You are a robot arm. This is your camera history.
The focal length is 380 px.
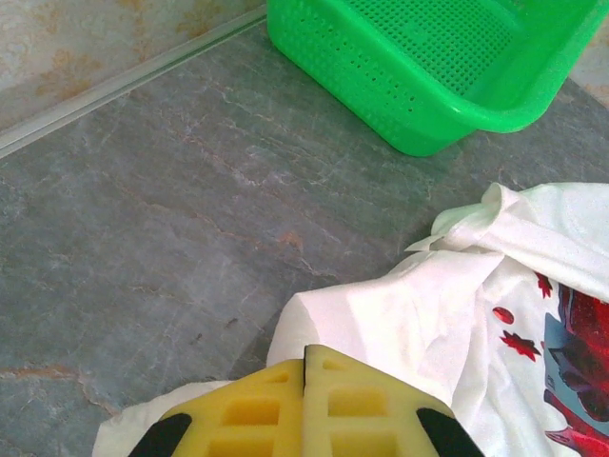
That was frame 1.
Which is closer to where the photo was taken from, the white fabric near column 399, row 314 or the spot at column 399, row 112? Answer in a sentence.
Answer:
Between the white fabric near column 399, row 314 and the spot at column 399, row 112, the lens is nearest to the white fabric near column 399, row 314.
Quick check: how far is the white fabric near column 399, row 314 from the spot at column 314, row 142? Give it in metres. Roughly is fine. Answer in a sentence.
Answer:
The actual distance between the white fabric near column 399, row 314 and the spot at column 314, row 142 is close to 0.16m.
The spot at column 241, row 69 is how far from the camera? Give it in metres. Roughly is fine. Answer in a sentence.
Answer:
Measured from the camera, the spot at column 241, row 69 is 0.33m away.
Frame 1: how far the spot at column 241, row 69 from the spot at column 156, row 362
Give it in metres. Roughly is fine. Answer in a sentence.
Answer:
distance from the spot at column 241, row 69 to the spot at column 156, row 362 is roughly 0.25m
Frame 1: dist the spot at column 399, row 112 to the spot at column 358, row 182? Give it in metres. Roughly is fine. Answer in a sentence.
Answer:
The spot at column 399, row 112 and the spot at column 358, row 182 are 0.06m apart.
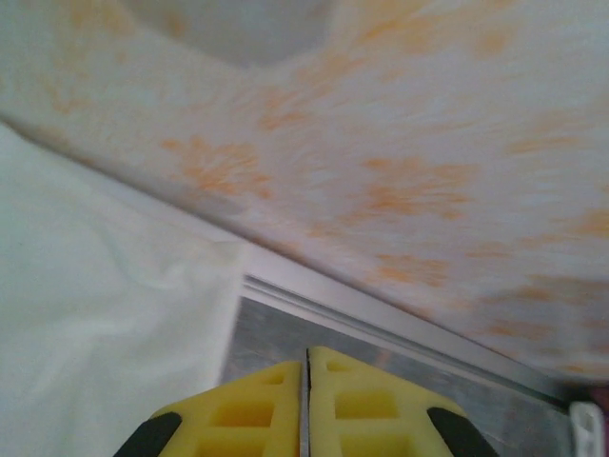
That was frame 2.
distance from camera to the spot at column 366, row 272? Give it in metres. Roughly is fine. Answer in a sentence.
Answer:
The scene depth at the spot at column 366, row 272 is 0.27m.
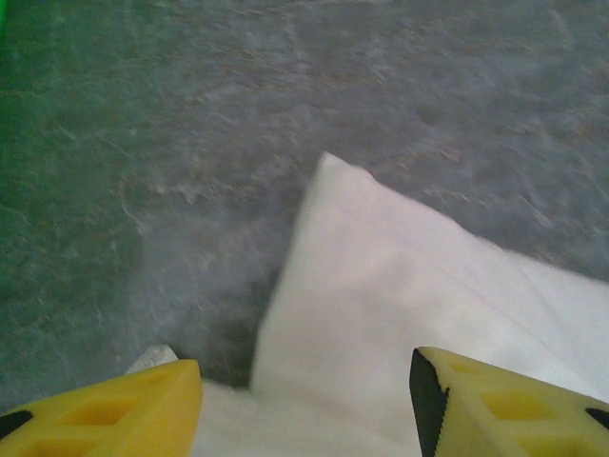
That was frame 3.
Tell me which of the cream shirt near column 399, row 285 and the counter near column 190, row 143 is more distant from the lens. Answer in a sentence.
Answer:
Between the counter near column 190, row 143 and the cream shirt near column 399, row 285, the one that lies farther from the camera is the counter.
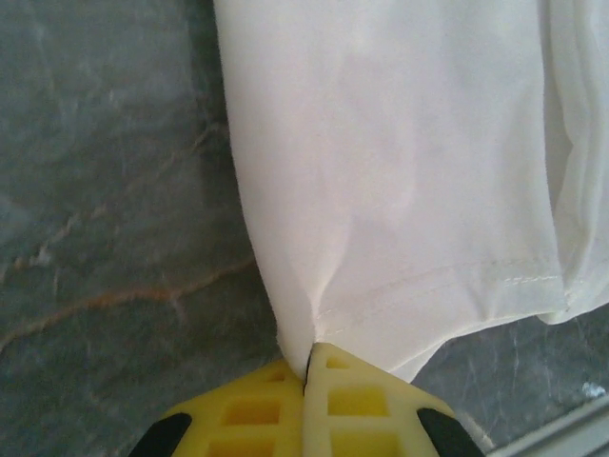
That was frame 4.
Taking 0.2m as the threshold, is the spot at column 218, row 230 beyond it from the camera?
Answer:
no
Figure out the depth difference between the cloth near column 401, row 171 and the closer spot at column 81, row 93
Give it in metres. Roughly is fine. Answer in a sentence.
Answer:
The cloth near column 401, row 171 is farther from the camera than the spot at column 81, row 93 by 0.03m.
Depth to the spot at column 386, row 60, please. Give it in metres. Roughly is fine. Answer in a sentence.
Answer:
The distance between the lens and the spot at column 386, row 60 is 0.10m.
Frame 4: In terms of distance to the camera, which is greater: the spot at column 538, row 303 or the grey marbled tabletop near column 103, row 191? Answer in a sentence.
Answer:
Out of the spot at column 538, row 303 and the grey marbled tabletop near column 103, row 191, the one further from the camera is the spot at column 538, row 303.
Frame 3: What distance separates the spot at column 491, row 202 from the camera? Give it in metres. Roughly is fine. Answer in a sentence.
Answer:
The z-distance from the camera to the spot at column 491, row 202 is 0.18m.
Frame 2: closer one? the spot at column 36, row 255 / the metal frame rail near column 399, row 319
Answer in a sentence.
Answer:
Comparing the spot at column 36, row 255 and the metal frame rail near column 399, row 319, the smaller distance from the camera belongs to the spot at column 36, row 255.
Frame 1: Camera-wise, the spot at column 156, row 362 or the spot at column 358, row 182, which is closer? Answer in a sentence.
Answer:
Between the spot at column 358, row 182 and the spot at column 156, row 362, the nearer to the camera turns out to be the spot at column 156, row 362.
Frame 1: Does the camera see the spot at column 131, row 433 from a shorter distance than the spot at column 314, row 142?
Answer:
yes
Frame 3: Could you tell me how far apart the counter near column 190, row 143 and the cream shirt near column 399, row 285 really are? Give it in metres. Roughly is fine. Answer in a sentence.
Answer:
Going straight from the counter near column 190, row 143 to the cream shirt near column 399, row 285 covers 0.11m.
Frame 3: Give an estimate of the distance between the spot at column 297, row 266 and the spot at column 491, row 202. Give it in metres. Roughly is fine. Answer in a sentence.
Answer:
As the crow flies, the spot at column 297, row 266 to the spot at column 491, row 202 is 0.10m.
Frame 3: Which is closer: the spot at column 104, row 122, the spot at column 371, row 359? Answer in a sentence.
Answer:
For the spot at column 104, row 122 versus the spot at column 371, row 359, closer to the camera is the spot at column 371, row 359.
